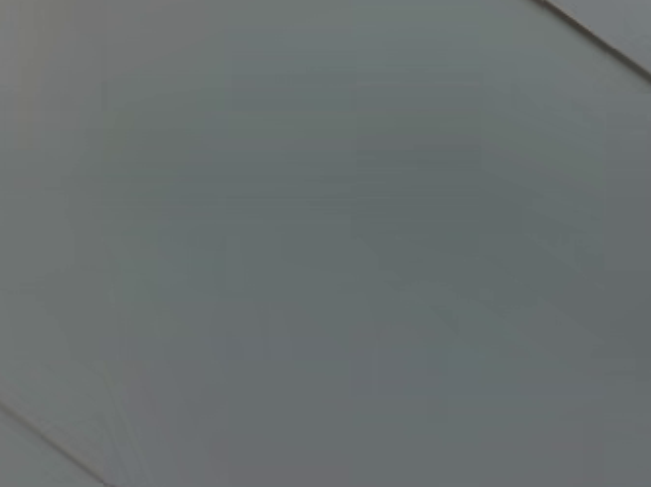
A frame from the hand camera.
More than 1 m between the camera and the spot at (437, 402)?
nope
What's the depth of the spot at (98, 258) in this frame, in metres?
I'd estimate 0.663 m.
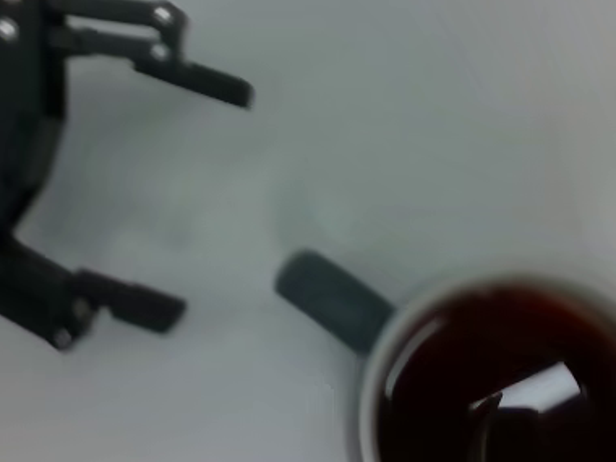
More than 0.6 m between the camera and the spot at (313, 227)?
nope
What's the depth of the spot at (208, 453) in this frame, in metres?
I'd estimate 0.324 m.
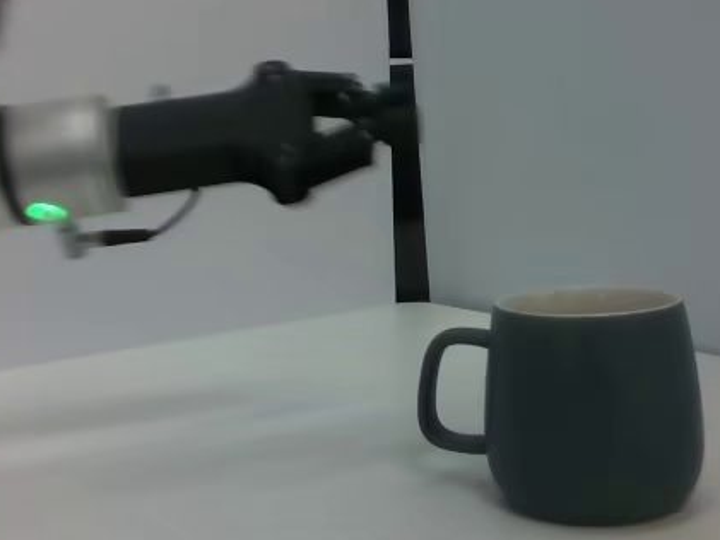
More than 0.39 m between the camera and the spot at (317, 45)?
yep
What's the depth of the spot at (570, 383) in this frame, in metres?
I'd estimate 0.415 m.
